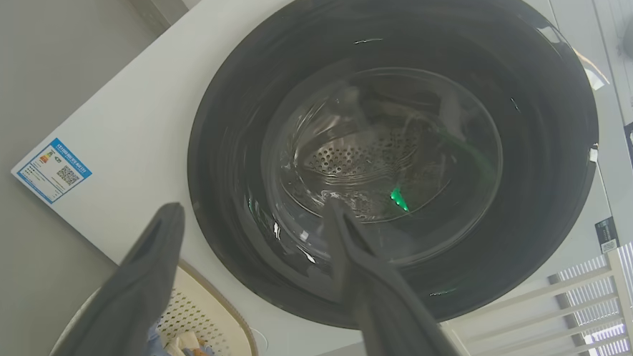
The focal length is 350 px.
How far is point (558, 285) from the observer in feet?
6.035

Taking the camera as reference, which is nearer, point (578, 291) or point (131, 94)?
point (131, 94)

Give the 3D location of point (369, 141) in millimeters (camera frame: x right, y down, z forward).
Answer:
(75, -52, 519)

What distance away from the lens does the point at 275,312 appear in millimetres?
627

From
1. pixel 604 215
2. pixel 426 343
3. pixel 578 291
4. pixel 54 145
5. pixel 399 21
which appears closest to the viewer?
pixel 426 343

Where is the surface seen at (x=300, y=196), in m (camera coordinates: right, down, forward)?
(-0.025, 0.029, 0.560)

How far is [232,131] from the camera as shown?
16.67 inches

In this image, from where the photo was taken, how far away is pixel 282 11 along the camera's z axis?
1.172ft

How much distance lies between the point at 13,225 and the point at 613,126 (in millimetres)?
825

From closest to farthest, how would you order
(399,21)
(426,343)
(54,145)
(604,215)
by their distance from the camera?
(426,343) < (399,21) < (54,145) < (604,215)

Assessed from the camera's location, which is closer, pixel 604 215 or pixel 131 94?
pixel 131 94

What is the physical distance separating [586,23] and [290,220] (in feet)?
1.397

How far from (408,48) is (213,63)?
221 millimetres

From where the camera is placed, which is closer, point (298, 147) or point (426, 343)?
point (426, 343)

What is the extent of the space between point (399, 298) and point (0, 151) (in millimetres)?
669

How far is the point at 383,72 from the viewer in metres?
0.430

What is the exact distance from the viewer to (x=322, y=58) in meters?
0.399

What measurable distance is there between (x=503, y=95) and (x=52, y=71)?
0.811 m

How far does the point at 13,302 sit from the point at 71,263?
107 millimetres

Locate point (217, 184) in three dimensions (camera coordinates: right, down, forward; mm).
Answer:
(-130, 8, 453)

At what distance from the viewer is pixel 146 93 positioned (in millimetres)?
416

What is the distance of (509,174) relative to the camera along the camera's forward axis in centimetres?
47.3

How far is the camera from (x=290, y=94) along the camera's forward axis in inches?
16.79
